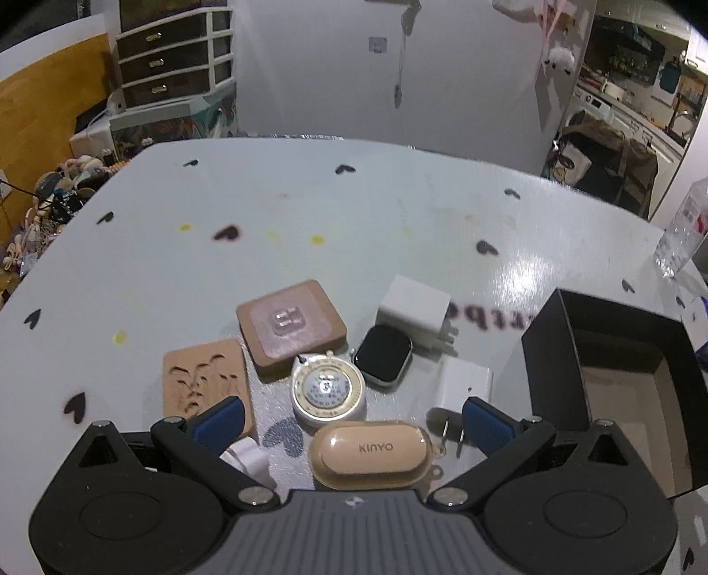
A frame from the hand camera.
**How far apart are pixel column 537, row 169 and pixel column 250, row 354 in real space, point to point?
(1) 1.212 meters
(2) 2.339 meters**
(1) 1.212 meters

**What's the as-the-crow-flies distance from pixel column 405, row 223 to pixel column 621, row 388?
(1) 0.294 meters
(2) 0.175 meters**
(1) 0.294 meters

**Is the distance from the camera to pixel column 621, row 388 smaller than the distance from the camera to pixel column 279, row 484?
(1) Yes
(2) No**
(2) No

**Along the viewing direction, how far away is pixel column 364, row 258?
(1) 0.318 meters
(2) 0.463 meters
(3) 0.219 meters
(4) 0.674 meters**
(1) 0.318 meters

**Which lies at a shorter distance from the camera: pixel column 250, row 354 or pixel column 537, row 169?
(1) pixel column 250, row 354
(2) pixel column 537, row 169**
(1) pixel column 250, row 354

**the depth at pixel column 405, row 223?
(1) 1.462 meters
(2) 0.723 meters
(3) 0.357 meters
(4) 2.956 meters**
(3) 0.357 meters

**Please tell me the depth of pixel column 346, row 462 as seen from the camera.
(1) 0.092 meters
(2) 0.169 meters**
(2) 0.169 meters

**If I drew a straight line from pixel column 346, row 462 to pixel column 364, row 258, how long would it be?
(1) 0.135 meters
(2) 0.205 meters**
(2) 0.205 meters

